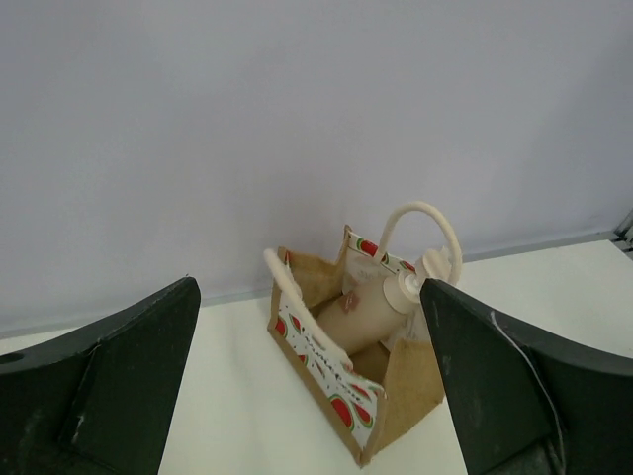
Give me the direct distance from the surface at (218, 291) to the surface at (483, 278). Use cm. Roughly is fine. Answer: It comes to 44 centimeters.
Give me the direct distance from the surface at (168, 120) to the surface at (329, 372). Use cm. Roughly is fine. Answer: It comes to 33 centimeters.
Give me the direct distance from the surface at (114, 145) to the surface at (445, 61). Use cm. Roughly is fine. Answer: It comes to 39 centimeters.
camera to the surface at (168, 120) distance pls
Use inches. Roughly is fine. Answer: 16 inches, roughly.
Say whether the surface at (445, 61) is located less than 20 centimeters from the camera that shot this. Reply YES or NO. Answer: NO.
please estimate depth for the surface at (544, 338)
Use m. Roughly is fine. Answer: About 0.09 meters.
